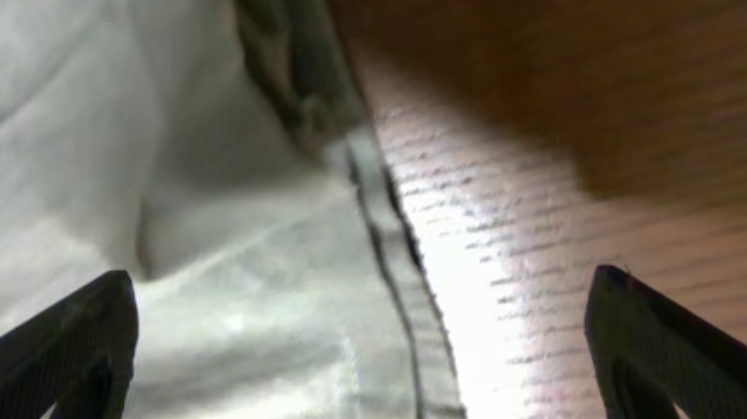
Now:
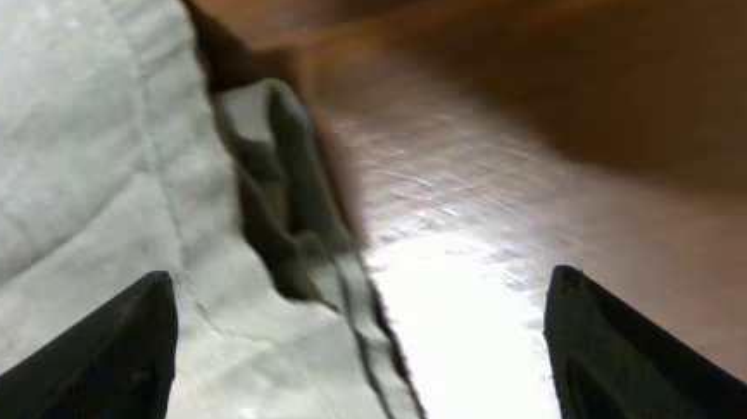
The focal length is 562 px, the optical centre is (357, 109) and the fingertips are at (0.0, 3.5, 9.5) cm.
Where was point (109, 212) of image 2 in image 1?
[66, 74]
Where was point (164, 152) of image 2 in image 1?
out of view
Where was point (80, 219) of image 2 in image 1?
[28, 87]
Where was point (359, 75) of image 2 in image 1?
out of view
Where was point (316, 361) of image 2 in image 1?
[319, 256]
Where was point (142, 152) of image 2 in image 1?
out of view
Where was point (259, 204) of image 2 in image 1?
[256, 53]
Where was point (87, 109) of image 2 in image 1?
out of view
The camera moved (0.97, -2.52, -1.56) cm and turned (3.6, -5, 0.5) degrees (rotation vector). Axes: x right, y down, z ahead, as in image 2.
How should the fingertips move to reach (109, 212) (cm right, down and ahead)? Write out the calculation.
In image 1: (66, 74)
Lens distortion: small
Without the rotation = (66, 74) rotated by (-3.6, 5, -0.5) degrees = (126, 112)
Parallax in y = 112 − 212 = -100 px
Pixels from centre = 112 − 109 = 3 px
Depth = (focal length × move down − pixels from centre × move ahead) ÷ parallax = (562 × (-2.52) − 3 × (-1.56)) ÷ (-100) = (-1416.24 − (-4.68)) ÷ (-100) = -1411.56 ÷ (-100) = 14.1 cm
Right of the camera = (x − centre x) × depth ÷ focal length = (109 − 357) × 14.1 ÷ 562 = -6.2 cm
Down from the camera = (y − centre y) × depth ÷ focal length = (212 − 109) × 14.1 ÷ 562 = 2.6 cm
From the fingertips = (right, down, depth) − fingertips = (-6.2, 2.6, 14.1) − (0.0, 3.5, 9.5) = (-6.2, -0.9, 4.6) cm
Is that point where the fingertips would close? no
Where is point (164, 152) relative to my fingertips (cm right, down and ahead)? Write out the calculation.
In image 1: out of view, so can't triangulate
Depth by eye ≈ 13.3 cm
Right of the camera = (x − centre x) × depth ÷ focal length = (164 − 357) × 13.3 ÷ 562 = -4.6 cm
Down from the camera = (y − centre y) × depth ÷ focal length = (152 − 109) × 13.3 ÷ 562 = 1.0 cm
From the fingertips = (right, down, depth) − fingertips = (-4.6, 1.0, 13.3) − (0.0, 3.5, 9.5) = (-4.6, -2.5, 3.8) cm
Is that point where the fingertips would close? no
